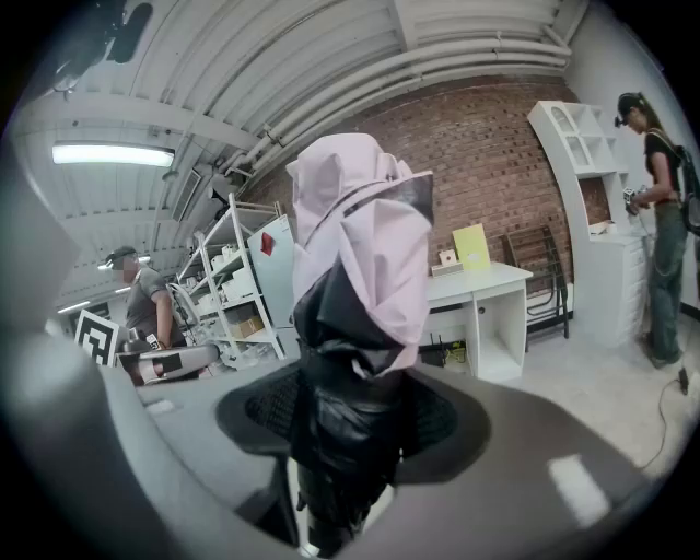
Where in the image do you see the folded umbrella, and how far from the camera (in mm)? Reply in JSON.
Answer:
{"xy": [366, 242], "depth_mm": 61}

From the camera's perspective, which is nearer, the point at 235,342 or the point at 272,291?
the point at 272,291

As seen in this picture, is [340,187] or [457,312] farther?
[457,312]

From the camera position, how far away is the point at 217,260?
1.619 meters

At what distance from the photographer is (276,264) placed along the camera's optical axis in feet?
3.996

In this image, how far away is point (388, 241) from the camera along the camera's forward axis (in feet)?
0.204

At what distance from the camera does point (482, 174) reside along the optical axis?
1.021 m

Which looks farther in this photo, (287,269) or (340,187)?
(287,269)

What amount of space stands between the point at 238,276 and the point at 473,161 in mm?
2354

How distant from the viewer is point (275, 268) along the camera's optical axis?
4.046ft

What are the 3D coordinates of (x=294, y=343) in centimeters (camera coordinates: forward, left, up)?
(131.4, 47.1, -55.2)

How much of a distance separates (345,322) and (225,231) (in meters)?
2.174

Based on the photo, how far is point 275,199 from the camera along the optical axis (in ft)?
6.195

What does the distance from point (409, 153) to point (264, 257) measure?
1555 mm

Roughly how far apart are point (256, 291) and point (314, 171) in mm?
1492

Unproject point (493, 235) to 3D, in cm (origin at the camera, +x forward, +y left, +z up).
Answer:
(109.2, -119.0, 36.1)

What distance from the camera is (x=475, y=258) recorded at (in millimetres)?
1094

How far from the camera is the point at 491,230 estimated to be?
1.092m
